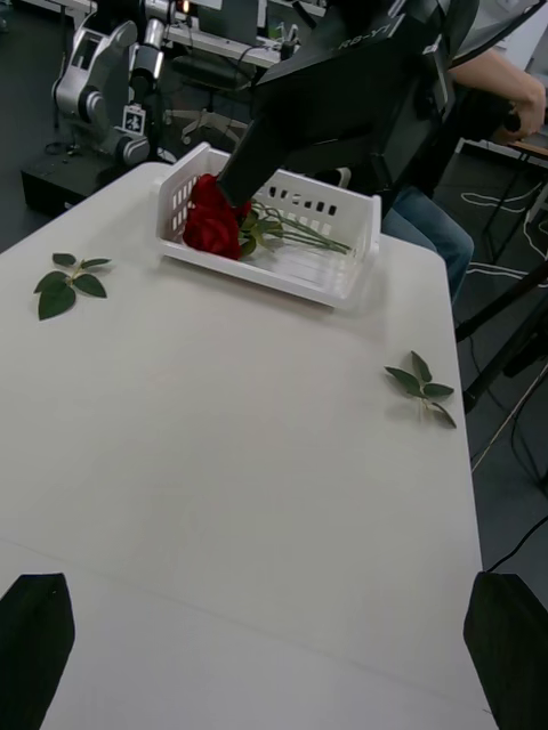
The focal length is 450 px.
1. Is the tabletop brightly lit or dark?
fairly brightly lit
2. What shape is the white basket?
rectangular
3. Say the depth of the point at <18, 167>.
246.1 centimetres
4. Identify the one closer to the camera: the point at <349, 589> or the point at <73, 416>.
the point at <349, 589>
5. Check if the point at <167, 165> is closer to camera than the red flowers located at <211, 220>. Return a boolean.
false
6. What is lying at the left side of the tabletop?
a sprig of green leaves
